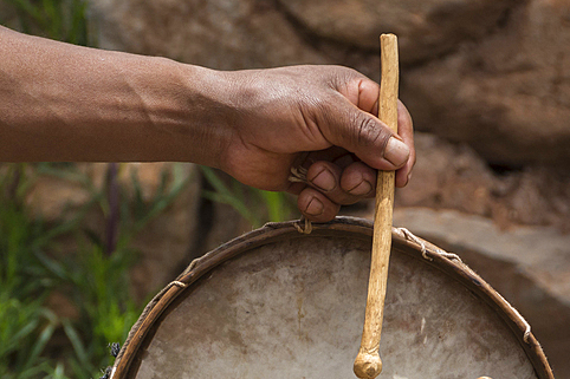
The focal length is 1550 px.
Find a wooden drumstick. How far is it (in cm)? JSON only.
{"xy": [382, 220], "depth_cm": 94.2}
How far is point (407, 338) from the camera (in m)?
0.985
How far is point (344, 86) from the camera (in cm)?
97.1
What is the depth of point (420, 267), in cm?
98.1
